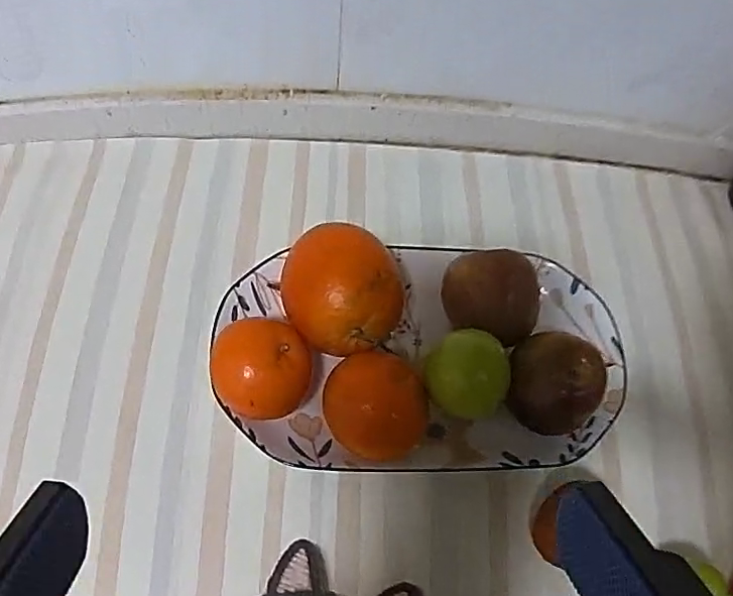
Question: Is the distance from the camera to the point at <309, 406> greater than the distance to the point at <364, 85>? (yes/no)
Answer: No

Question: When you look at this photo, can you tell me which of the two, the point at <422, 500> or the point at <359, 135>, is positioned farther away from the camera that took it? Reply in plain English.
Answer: Of the pair the point at <422, 500> and the point at <359, 135>, the one farther out is the point at <359, 135>.

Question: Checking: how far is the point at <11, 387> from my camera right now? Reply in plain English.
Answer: In this image, the depth of the point at <11, 387> is roughly 14.8 in.

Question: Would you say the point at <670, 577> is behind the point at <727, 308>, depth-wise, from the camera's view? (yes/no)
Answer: No

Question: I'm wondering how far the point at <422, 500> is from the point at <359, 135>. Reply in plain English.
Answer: In the real scene, the point at <359, 135> and the point at <422, 500> are separated by 11.7 in, point to point.

